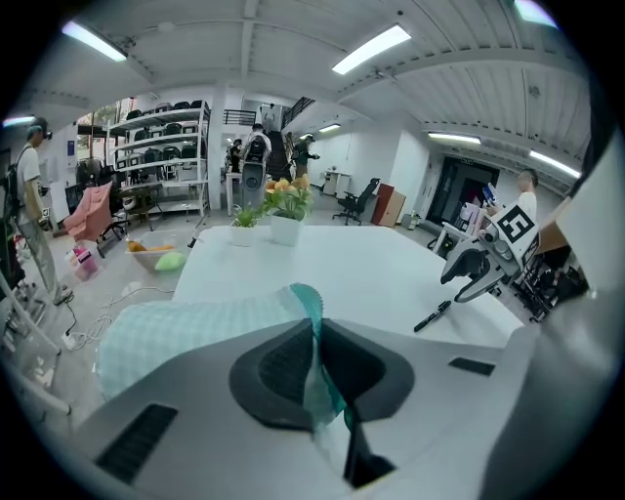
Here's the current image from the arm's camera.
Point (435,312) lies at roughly 0.20m from the camera.
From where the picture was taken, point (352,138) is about 3.64m away.
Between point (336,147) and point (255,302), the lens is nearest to point (255,302).
